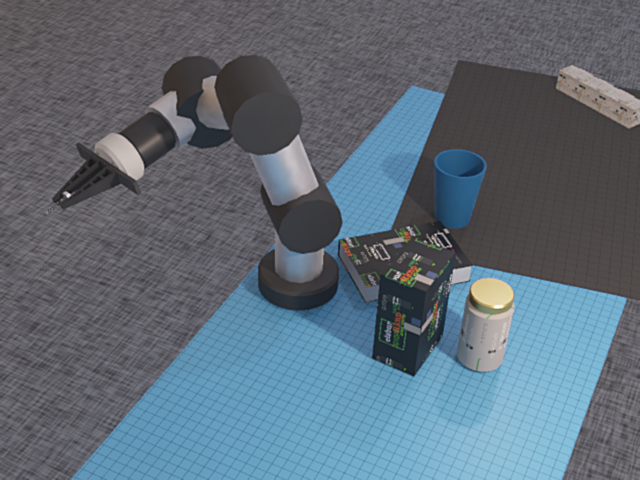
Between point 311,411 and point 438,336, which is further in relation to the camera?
point 438,336

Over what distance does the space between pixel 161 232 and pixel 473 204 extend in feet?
3.860

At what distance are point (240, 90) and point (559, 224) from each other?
65.3 centimetres

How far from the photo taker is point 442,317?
134.5cm

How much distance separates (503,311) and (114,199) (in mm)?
1607

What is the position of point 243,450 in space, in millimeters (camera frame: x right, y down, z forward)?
(-94, 260, 1209)

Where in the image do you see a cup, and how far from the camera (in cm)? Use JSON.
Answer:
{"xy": [456, 189], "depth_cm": 152.7}

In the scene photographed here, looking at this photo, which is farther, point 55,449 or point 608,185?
point 55,449

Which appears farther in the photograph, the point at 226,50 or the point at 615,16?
the point at 615,16

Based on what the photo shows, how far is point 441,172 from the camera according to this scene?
4.997 ft

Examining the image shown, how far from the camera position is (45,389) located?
2.093 m

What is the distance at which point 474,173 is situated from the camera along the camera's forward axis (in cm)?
157.6

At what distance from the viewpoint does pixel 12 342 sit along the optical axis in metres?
2.202

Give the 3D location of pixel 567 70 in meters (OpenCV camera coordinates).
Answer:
(0.491, -0.336, 1.943)

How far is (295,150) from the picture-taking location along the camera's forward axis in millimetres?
1278

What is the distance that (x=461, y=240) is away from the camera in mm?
1561

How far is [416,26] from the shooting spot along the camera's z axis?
356.8cm

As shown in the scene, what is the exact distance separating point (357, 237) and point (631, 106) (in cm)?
67.1
